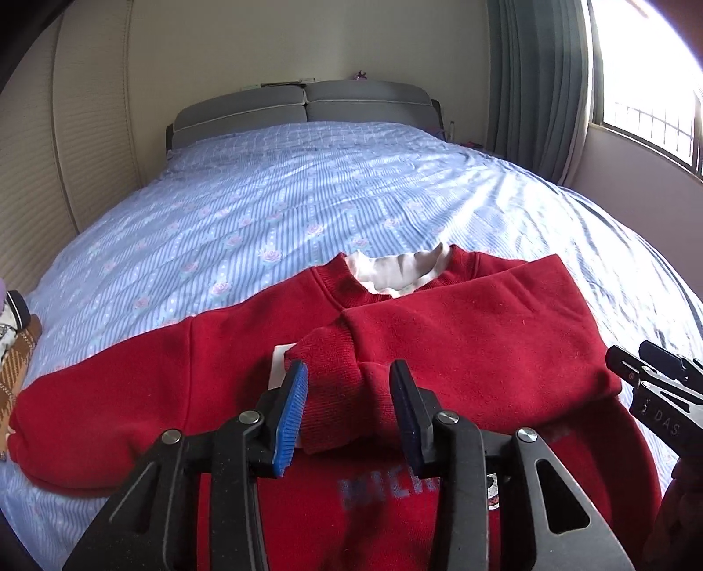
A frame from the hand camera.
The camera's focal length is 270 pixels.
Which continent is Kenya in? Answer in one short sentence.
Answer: Kenya is in Africa.
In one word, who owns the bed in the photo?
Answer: Unknown; the photo doesn't show who owns it.
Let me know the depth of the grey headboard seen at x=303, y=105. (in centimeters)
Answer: Looks like 136.7 cm.
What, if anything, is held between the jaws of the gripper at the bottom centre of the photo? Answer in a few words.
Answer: Nothing that I can see
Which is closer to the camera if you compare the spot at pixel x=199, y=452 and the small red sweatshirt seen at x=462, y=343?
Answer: The spot at pixel x=199, y=452, by the look of it.
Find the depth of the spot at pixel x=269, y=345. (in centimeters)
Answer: Roughly 18.3 cm.
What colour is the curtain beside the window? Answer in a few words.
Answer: Dark bluish grey
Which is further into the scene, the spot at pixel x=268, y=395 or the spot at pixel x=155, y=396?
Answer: The spot at pixel x=155, y=396 is the farther one.
